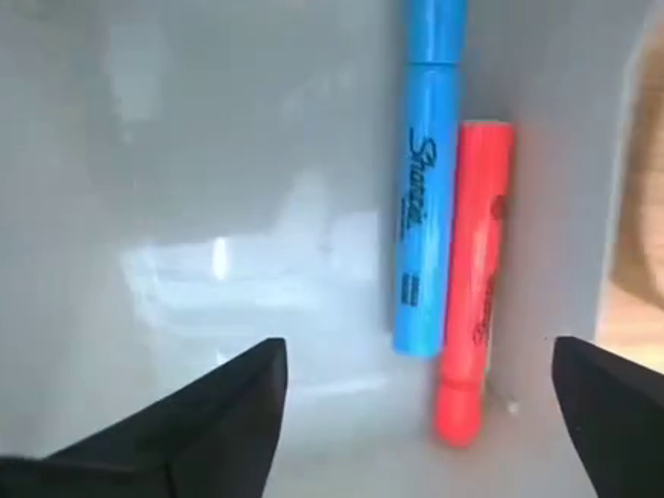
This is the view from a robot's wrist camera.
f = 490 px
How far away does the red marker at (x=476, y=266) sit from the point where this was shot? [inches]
Around 6.3 inches.
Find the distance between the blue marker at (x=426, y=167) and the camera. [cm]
Around 14.7 centimetres.
